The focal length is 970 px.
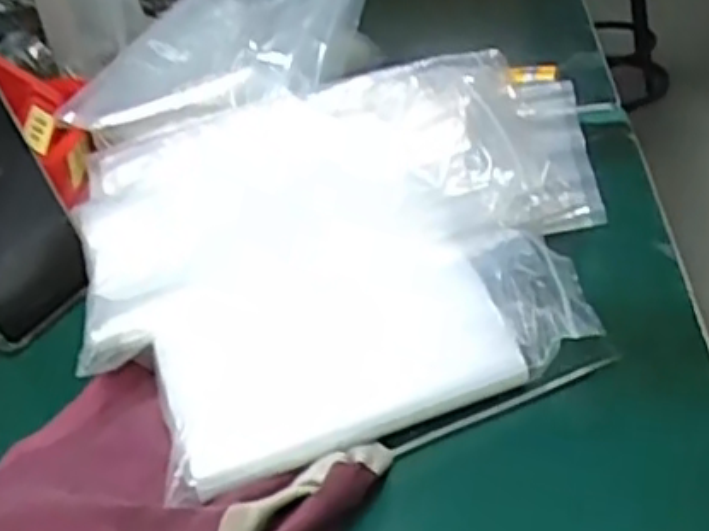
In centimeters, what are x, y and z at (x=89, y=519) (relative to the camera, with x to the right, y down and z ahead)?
(-10.0, 9.7, 38.5)

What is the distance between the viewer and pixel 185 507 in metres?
0.392

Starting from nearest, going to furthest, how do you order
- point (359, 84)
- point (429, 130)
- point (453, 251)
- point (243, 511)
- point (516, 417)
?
point (243, 511)
point (516, 417)
point (453, 251)
point (429, 130)
point (359, 84)

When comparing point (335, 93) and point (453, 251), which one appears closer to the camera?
point (453, 251)

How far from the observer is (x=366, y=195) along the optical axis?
502mm

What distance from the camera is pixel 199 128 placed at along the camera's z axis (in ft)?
2.006

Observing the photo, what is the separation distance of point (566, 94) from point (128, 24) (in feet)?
1.119

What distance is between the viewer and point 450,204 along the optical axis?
1.615 feet

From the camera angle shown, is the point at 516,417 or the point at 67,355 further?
the point at 67,355

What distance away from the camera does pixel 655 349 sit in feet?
1.444

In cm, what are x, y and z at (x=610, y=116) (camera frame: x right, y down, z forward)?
(17.6, -10.2, 65.1)

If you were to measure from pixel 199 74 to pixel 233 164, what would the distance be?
0.325 ft

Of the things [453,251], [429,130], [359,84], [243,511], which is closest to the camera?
[243,511]

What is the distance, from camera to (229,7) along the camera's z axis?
27.74 inches

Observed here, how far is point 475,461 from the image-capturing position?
40.0 centimetres

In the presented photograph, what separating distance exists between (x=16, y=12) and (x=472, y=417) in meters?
0.592

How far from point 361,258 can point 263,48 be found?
232mm

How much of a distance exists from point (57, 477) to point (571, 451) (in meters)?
0.216

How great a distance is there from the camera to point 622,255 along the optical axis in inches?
20.05

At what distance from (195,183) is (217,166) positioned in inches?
0.67

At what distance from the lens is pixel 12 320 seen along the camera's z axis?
1.762 ft

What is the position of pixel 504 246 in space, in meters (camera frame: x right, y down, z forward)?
(0.073, -0.009, 0.465)

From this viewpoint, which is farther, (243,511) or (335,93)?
(335,93)
